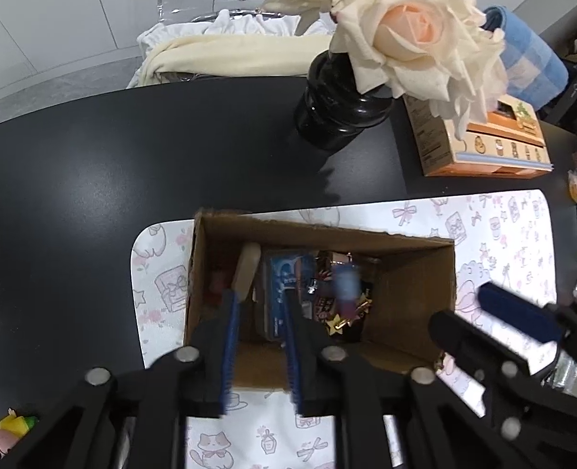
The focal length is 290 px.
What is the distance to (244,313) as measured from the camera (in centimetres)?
28.6

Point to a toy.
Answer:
(10,426)

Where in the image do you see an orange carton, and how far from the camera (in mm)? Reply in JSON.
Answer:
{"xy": [486, 145], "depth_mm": 329}

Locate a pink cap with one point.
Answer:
(345, 283)

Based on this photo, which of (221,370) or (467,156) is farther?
(467,156)

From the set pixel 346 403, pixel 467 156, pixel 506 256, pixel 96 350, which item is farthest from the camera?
pixel 506 256

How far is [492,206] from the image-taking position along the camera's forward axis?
1.334 ft

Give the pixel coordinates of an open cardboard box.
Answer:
(324, 235)

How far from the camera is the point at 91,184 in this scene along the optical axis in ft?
0.89

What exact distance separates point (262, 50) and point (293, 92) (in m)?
0.39

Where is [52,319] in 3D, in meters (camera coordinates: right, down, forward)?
(-0.264, 0.102, 0.242)

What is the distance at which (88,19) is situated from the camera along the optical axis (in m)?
0.67

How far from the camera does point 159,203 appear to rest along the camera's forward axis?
0.29m

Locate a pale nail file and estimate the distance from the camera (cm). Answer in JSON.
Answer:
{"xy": [245, 271], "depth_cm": 25.5}

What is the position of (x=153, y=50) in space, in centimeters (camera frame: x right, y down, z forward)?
(-31.8, -44.9, 55.1)

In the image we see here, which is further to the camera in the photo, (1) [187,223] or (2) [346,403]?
(1) [187,223]

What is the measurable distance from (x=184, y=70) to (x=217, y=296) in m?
0.55

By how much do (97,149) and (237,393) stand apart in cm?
32.0

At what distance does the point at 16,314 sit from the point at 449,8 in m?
0.49

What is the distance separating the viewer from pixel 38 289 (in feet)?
0.79

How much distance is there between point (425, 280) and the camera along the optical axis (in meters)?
0.23

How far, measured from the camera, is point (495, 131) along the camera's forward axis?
0.34 m
